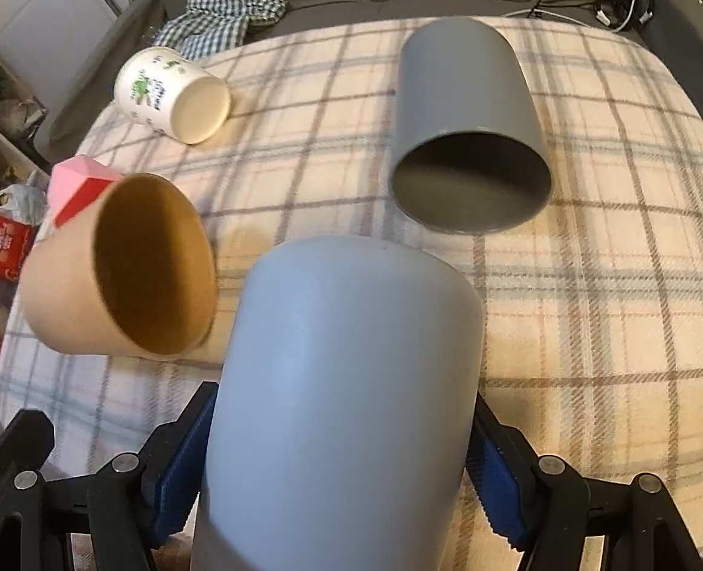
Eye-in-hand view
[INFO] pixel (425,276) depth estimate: 8.0 cm
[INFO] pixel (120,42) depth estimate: 65.3 cm
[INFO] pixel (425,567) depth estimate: 6.9 cm
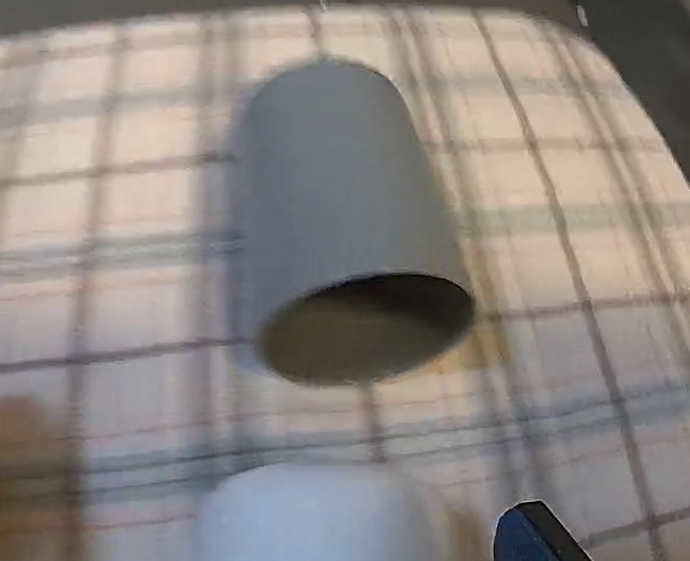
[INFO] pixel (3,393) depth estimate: 20.5 cm
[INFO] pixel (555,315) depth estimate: 25.7 cm
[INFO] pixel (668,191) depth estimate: 31.1 cm
